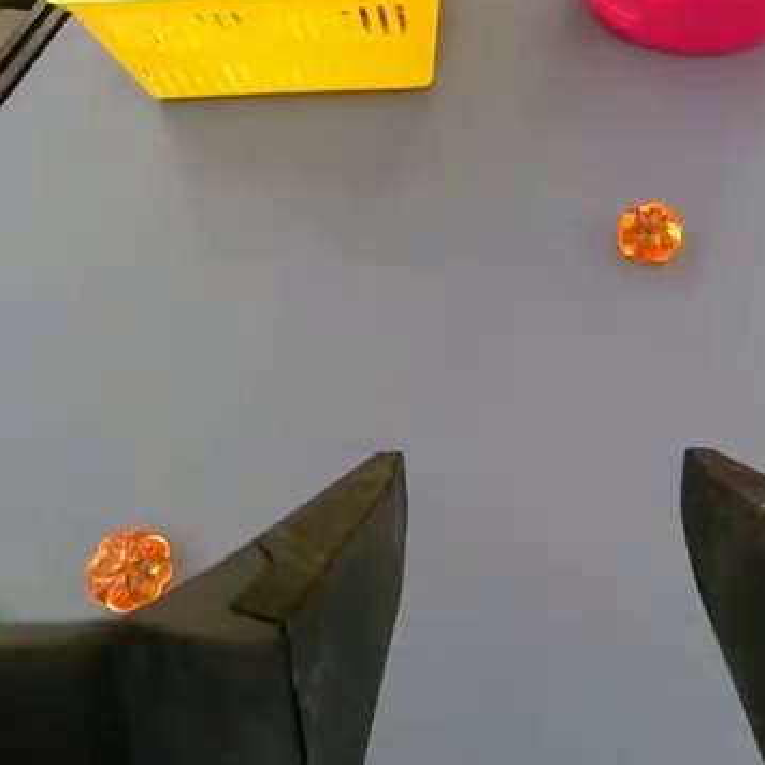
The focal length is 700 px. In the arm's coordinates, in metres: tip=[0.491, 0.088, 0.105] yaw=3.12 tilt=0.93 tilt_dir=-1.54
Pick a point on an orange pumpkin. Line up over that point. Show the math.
Orange pumpkin: pixel (650, 235)
Going straight down, the gripper lands at: (543, 639)
Offset right in the picture ≈ 0.044 m
Offset up in the picture ≈ 0.134 m
Picture right, in the arm's axes = (cos(yaw), sin(yaw)) = (cos(3.12), sin(3.12)) = (-1.000, 0.022)
Picture up, in the arm's axes = (-sin(yaw), cos(yaw)) = (-0.022, -1.000)
Move = offset right × picture right + offset up × picture up = 0.044 × (-1.000, 0.022) + 0.134 × (-0.022, -1.000) = (-0.047, -0.133) m
New position = tip + move = (0.491, 0.088) + (-0.047, -0.133) = (0.444, -0.045) m
Distance to move = √((-0.047)² + (-0.133)²) = 0.141 m
Lined up already (within 0.02 m)? 0.141 ≥ 0.02, so no
